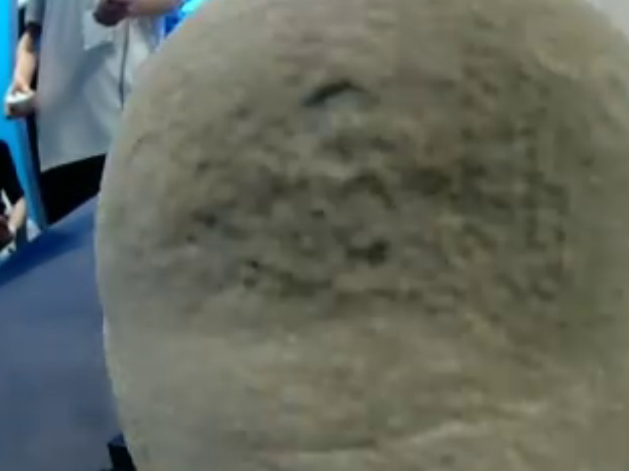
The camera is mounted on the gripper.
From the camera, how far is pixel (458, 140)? 41 mm
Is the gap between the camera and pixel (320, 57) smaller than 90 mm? yes
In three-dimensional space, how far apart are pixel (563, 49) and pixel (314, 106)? 29 mm
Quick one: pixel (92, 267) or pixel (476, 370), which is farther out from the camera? pixel (92, 267)
